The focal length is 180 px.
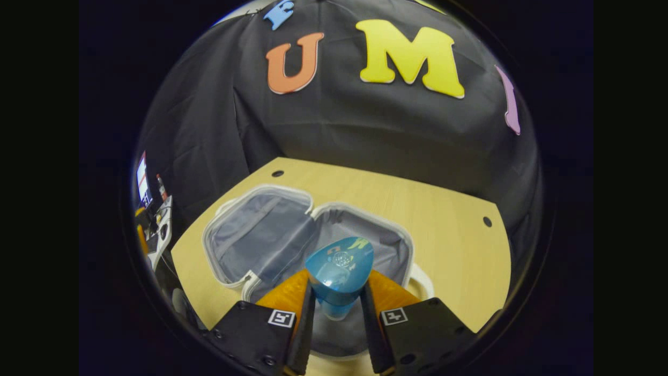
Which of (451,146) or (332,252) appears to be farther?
(451,146)

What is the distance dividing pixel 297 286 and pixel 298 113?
741mm

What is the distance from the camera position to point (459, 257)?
0.975ft

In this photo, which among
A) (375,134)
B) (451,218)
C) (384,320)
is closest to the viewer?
(384,320)

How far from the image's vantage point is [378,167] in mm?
673

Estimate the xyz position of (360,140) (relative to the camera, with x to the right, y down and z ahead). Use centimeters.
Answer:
(10.1, -20.9, 64.9)

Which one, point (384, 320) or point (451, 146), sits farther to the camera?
point (451, 146)

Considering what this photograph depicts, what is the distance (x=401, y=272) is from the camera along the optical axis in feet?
0.766

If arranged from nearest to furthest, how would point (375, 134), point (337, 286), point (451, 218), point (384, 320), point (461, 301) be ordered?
point (384, 320) → point (337, 286) → point (461, 301) → point (451, 218) → point (375, 134)

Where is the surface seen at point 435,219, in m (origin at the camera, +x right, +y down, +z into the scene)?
(0.272, 0.087, 0.409)

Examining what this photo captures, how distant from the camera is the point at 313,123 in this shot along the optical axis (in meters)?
0.681

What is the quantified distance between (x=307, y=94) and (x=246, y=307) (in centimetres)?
77.0

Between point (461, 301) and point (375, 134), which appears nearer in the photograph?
point (461, 301)

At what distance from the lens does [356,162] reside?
699mm

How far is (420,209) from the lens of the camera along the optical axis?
1.462ft

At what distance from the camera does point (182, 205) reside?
2.761 feet

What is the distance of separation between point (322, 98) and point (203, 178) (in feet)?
2.592

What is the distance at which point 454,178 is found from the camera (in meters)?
0.562

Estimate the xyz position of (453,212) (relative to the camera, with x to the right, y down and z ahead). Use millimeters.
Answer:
(348, 71, 425)

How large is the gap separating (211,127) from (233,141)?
196 mm

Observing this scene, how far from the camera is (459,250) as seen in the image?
31.5 centimetres

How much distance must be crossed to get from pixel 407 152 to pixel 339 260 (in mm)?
600

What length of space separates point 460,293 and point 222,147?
1.113 metres
